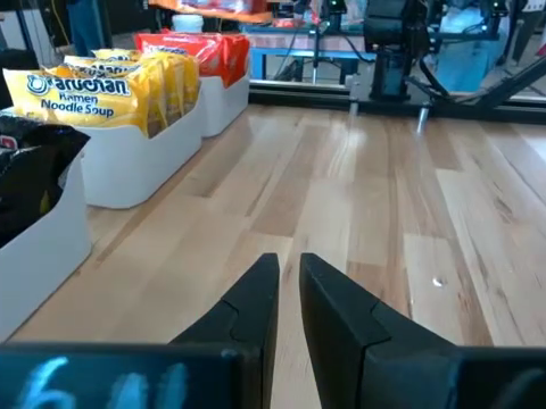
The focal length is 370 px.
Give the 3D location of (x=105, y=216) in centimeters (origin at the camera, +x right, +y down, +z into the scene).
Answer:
(-15.1, 1.1, 32.5)

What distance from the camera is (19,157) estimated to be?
19.8 cm

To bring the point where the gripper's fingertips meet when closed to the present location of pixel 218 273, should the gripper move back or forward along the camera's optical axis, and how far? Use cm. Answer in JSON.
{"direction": "forward", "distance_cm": 15.4}

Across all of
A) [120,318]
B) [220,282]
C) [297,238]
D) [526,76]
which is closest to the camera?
[120,318]

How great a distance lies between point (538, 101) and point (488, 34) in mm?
1082

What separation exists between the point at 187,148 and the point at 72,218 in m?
0.192

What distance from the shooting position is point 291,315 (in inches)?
9.10

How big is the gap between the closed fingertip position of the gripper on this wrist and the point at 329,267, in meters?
0.017

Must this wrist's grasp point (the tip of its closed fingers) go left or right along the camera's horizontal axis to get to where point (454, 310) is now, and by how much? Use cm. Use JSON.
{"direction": "right", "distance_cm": 11.0}

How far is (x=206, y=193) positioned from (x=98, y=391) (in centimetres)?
33.5

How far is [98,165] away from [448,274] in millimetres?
293

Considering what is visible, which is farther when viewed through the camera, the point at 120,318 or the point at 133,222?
the point at 133,222

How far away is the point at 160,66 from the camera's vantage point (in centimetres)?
36.1

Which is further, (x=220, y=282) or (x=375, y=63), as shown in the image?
(x=375, y=63)

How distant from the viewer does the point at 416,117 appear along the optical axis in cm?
58.5

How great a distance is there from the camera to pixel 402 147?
47.8 cm

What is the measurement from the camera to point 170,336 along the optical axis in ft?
0.702

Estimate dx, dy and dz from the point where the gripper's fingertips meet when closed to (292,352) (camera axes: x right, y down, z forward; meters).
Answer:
(0.005, 0.064, 0.097)

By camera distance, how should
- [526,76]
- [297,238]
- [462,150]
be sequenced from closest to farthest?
[297,238], [462,150], [526,76]

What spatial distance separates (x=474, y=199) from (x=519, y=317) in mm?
157

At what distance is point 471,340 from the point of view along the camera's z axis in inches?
8.56

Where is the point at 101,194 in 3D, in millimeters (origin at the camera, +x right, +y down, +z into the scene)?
(-155, -9, 326)

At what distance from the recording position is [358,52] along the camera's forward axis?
4.900ft

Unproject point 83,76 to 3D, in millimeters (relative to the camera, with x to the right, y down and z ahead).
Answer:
(-187, -126, 354)

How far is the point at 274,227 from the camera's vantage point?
31.5 cm

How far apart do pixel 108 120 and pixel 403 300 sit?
0.285 meters

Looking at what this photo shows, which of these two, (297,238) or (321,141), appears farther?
(321,141)
